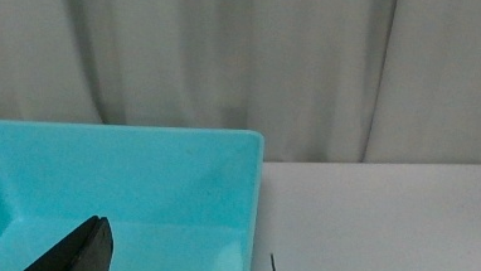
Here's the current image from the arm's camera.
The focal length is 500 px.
sideways offset of the turquoise bin at (199, 183) from fingertips: left: 6.1 cm
the turquoise bin at (199, 183) ahead of fingertips along the gripper's axis: 27.0 cm
